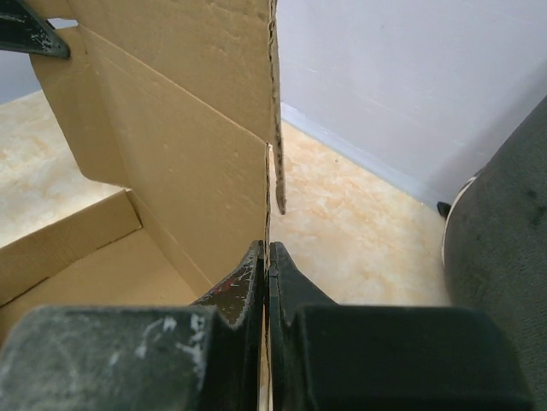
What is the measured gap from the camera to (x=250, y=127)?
0.144 meters

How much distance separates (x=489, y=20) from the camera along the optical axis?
1.131 feet

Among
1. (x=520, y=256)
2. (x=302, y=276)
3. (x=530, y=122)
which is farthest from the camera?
(x=530, y=122)

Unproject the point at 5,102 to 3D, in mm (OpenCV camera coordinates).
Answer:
(-508, -200, 628)

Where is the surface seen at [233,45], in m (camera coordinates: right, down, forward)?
(-0.015, -0.062, 0.128)

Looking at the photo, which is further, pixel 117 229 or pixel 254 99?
pixel 117 229

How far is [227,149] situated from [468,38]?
13.70 inches

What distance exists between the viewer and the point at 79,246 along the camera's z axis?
383mm

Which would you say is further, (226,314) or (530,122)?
(530,122)

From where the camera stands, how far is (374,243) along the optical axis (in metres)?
0.435

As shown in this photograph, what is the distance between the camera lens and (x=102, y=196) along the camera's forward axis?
1.520ft

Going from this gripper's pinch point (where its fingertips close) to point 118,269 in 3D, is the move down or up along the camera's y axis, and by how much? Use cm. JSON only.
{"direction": "down", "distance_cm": 5.0}

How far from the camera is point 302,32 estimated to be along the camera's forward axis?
0.512 metres

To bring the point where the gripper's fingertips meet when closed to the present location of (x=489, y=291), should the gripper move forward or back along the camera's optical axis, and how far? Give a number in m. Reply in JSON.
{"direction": "forward", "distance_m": 0.109}

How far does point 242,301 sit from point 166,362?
5.3cm

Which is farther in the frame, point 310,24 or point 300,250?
point 310,24

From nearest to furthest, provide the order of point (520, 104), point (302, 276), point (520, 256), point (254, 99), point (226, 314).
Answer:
point (226, 314)
point (302, 276)
point (254, 99)
point (520, 256)
point (520, 104)

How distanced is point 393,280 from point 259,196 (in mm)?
298

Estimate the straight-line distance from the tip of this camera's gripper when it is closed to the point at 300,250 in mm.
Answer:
279

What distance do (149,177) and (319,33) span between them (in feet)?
1.142

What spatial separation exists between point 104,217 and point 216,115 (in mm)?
288

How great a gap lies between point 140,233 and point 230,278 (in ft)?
1.164

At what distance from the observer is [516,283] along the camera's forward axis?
0.776 ft

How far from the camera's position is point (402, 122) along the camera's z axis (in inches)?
18.85

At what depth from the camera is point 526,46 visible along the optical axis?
336 mm

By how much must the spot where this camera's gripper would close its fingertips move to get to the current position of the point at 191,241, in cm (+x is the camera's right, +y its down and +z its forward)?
(-6.7, 0.8, 13.8)

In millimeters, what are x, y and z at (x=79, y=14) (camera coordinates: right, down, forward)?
(-149, -150, 255)
